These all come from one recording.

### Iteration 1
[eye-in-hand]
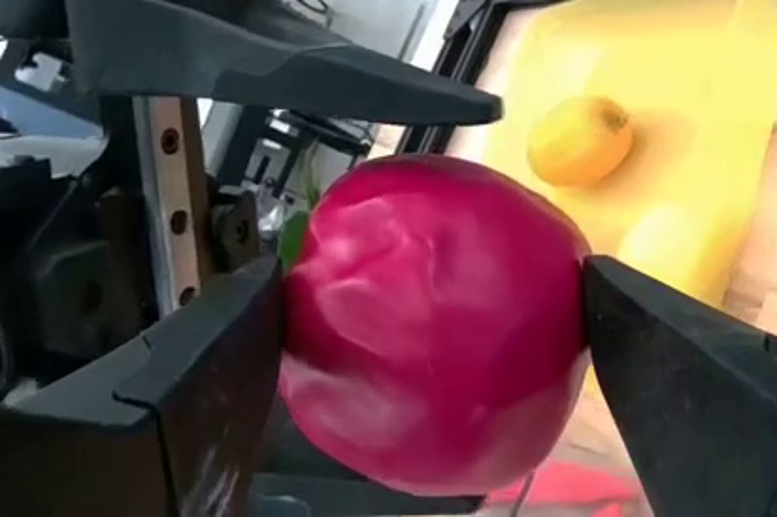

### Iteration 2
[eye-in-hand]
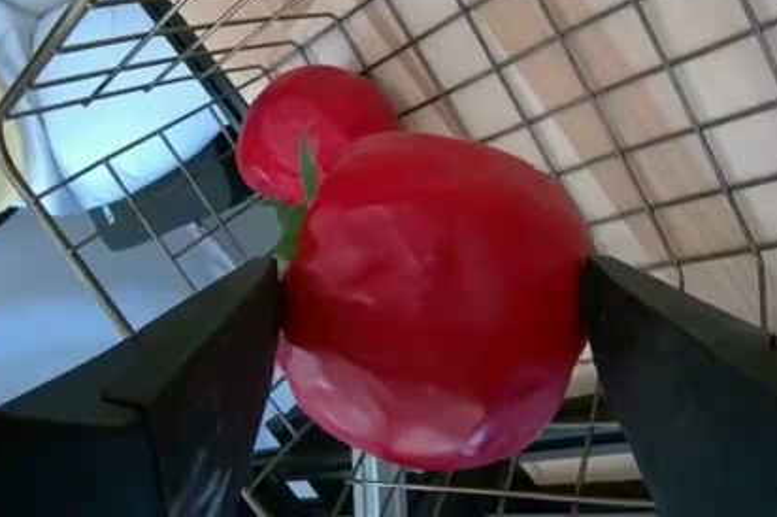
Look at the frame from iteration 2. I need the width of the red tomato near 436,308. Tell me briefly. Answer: Measured across, the red tomato near 436,308 comes to 2.0 inches.
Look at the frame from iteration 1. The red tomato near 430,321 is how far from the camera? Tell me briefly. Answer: Seen from the camera, the red tomato near 430,321 lies at a depth of 3.7 inches.
